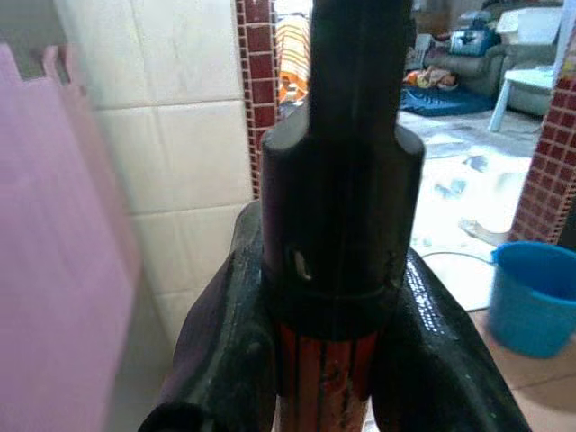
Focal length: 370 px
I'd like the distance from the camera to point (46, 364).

13.7 inches

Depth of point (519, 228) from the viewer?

49.3 inches

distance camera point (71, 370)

15.3 inches

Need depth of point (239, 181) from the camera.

31.8 inches

